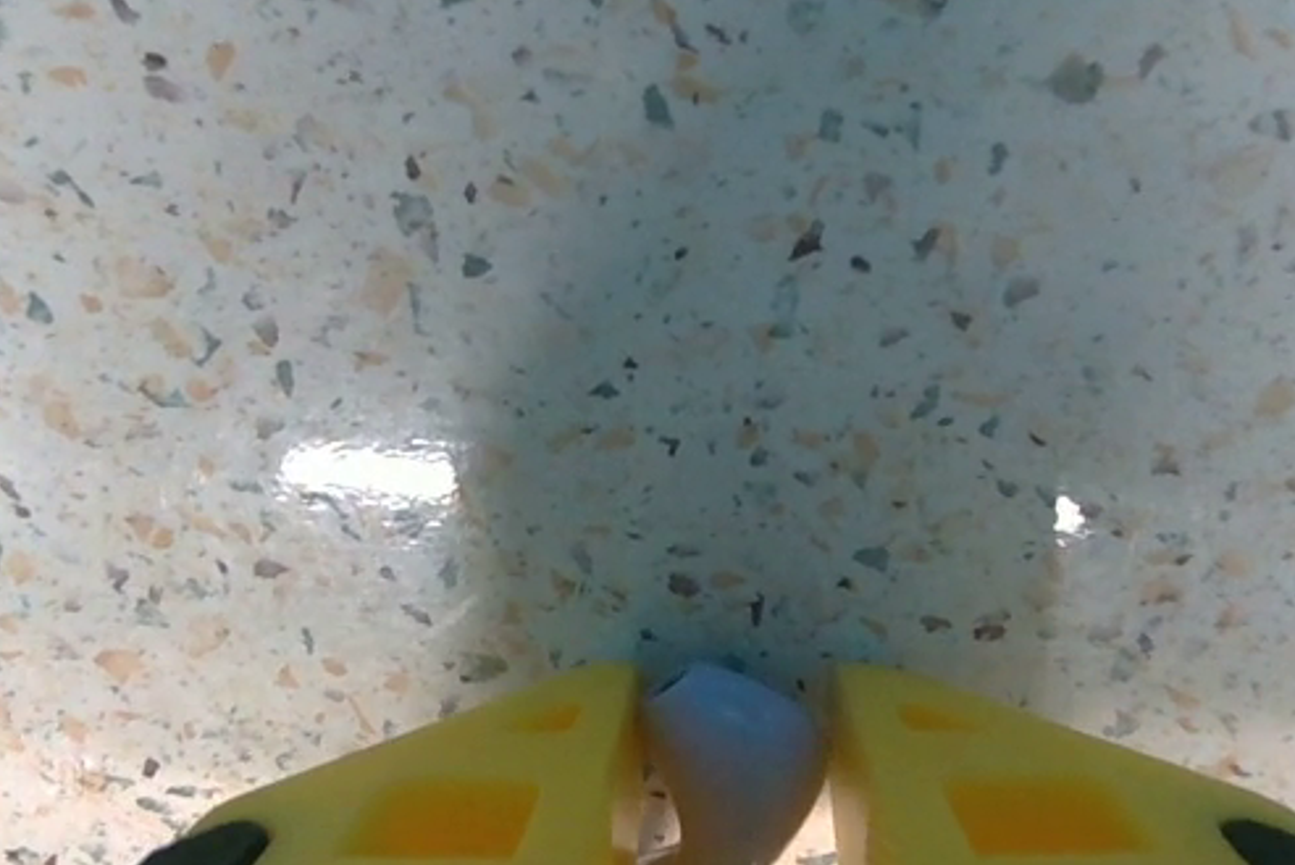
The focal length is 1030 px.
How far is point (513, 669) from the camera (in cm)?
9.2
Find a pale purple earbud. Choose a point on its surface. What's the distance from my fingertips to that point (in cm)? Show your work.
Where the fingertips would meet: at (736, 716), depth ≈ 9.3 cm
Pale purple earbud: at (723, 745), depth ≈ 8.3 cm
Ahead = object depth - fingertip depth = 8.3 - 9.3 = -1.0 cm
Right of the fingertips ≈ -0.1 cm
Down from the fingertips ≈ -0.2 cm
Straight-line distance = √(ahead² + right² + down²) = √((-1.0)² + (-0.1)² + (-0.2)²) = 1.0 cm
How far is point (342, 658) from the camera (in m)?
0.092
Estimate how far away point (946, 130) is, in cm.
7.6
